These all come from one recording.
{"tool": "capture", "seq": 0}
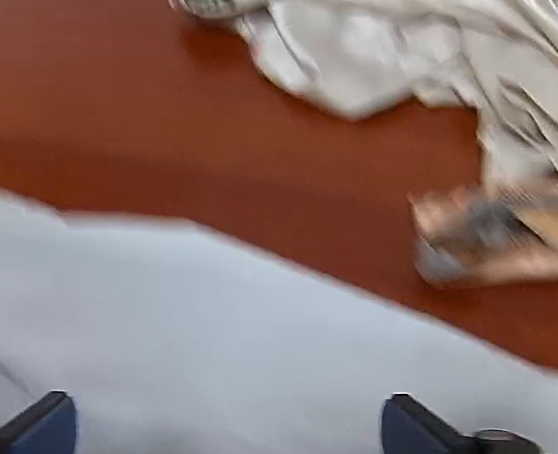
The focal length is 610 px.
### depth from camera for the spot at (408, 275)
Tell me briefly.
From the lens, the spot at (408, 275) is about 32.7cm away.

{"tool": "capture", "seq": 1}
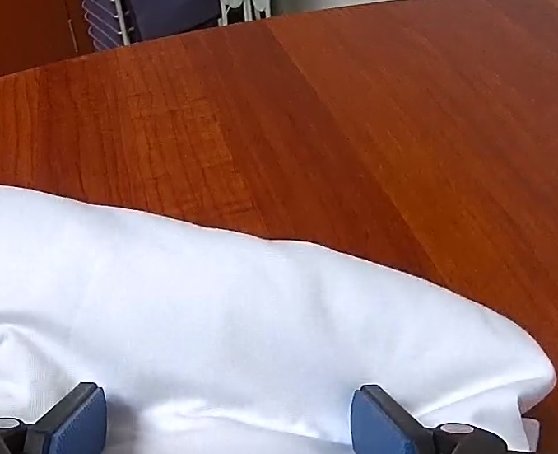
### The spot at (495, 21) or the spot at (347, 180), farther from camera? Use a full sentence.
Looking at the spot at (495, 21) and the spot at (347, 180), the one further back is the spot at (495, 21).

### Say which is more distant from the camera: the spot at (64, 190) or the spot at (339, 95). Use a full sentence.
Of the spot at (64, 190) and the spot at (339, 95), the more distant from the viewpoint is the spot at (339, 95).

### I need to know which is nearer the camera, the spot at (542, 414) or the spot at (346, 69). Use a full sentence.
Of the spot at (542, 414) and the spot at (346, 69), nearest the camera position is the spot at (542, 414).

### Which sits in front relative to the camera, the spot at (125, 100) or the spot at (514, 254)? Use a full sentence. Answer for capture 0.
Measured from the camera, the closer of the spot at (125, 100) and the spot at (514, 254) is the spot at (514, 254).

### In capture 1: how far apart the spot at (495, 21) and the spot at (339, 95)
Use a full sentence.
The actual distance between the spot at (495, 21) and the spot at (339, 95) is close to 15.6cm.

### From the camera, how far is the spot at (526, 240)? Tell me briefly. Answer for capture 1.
The spot at (526, 240) is at a depth of 23.8cm.

